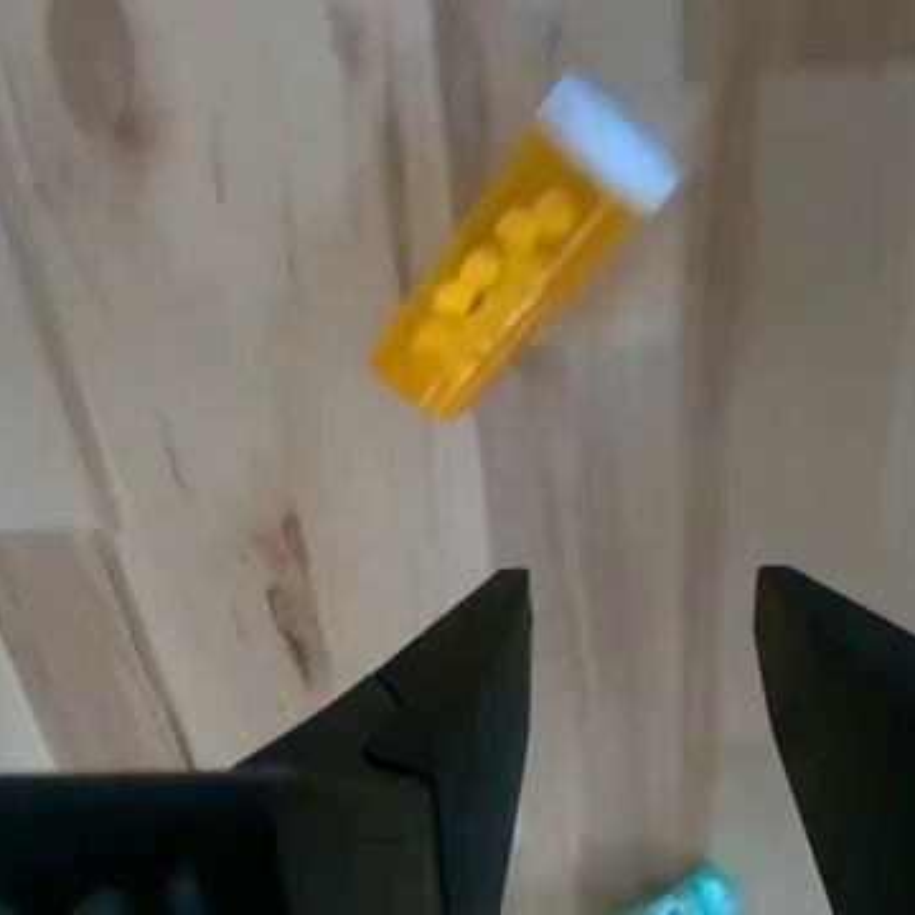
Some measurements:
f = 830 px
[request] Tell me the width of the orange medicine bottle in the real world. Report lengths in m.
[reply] 0.023
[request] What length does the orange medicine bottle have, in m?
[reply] 0.066
